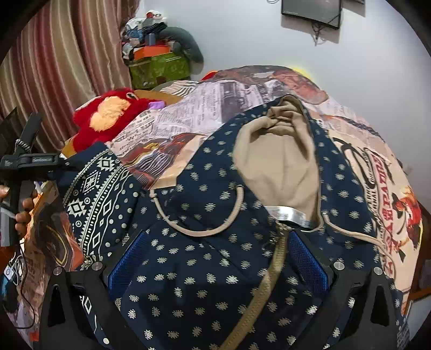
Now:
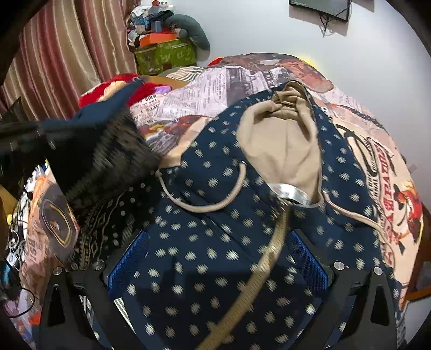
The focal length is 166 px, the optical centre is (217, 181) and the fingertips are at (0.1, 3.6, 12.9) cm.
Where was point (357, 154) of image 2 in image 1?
[355, 167]
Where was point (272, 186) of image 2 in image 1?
[270, 209]
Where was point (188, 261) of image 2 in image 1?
[187, 285]
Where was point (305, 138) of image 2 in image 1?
[303, 156]
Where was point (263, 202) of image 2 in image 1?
[262, 225]
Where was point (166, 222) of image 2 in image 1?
[163, 246]
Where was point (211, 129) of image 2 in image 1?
[206, 150]
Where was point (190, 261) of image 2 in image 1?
[189, 284]
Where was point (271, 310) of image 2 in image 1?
[273, 331]
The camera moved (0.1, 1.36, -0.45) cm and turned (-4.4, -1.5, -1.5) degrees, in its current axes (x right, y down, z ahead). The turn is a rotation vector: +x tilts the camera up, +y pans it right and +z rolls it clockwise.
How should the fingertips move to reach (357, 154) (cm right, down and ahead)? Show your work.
Same point in image 1: (355, 167)
Lens distortion: too large to triangulate
Estimated depth ~ 20.4 cm
Right of the camera ~ 24.0 cm
Down from the camera ~ -4.7 cm
Offset = (right, down, depth) - fingertips = (24.0, -4.7, 20.4) - (0.1, 3.6, 12.9) = (23.9, -8.3, 7.5) cm
Between the fingers? no
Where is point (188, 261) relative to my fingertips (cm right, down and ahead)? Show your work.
Same point in image 1: (187, 285)
Lens distortion: too large to triangulate
Estimated depth ~ 17.2 cm
Right of the camera ~ -3.4 cm
Down from the camera ~ 9.1 cm
Offset = (right, down, depth) - fingertips = (-3.4, 9.1, 17.2) - (0.1, 3.6, 12.9) = (-3.5, 5.5, 4.3) cm
Between the fingers? no
